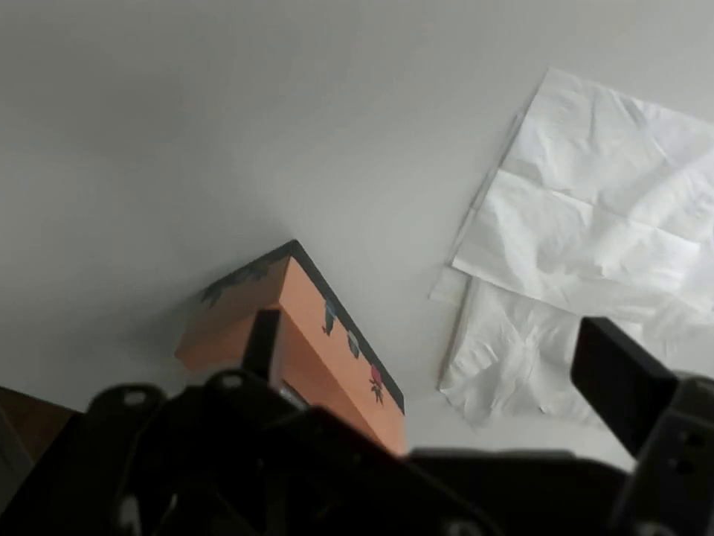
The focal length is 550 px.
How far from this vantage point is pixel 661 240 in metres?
0.547

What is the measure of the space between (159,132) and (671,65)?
0.453 m

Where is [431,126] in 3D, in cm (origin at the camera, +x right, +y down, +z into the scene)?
(6.7, -12.8, 50.1)

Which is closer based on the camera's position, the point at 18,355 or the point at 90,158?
the point at 90,158

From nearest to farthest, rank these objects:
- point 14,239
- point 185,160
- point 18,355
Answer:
point 185,160
point 14,239
point 18,355

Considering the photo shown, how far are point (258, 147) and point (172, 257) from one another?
0.518 feet

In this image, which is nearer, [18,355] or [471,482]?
[471,482]

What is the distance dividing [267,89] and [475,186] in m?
0.214

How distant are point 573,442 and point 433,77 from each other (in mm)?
474

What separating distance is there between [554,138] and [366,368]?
0.943 ft

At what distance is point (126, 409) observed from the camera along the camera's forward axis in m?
0.101

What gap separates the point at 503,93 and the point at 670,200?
19.2cm

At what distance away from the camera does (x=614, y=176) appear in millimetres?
518

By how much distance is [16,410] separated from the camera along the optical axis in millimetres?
1728

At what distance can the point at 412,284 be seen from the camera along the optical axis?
0.579 metres

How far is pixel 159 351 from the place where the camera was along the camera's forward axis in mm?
633

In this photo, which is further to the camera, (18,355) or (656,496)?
(18,355)

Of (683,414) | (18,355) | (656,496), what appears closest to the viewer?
(656,496)

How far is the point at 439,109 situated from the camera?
49.3 centimetres

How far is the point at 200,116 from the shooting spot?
0.501 m

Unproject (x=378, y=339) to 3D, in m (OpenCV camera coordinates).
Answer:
(0.024, 0.081, 0.616)

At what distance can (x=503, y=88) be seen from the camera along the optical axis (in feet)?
1.588

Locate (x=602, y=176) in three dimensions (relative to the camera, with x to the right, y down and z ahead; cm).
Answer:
(22.6, -8.5, 51.8)
